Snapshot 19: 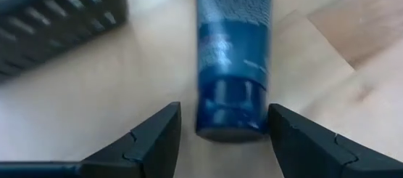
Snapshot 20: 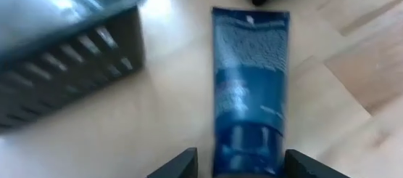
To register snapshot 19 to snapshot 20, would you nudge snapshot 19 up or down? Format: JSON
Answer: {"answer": "down"}
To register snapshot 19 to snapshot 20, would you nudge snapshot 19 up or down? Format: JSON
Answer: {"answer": "down"}
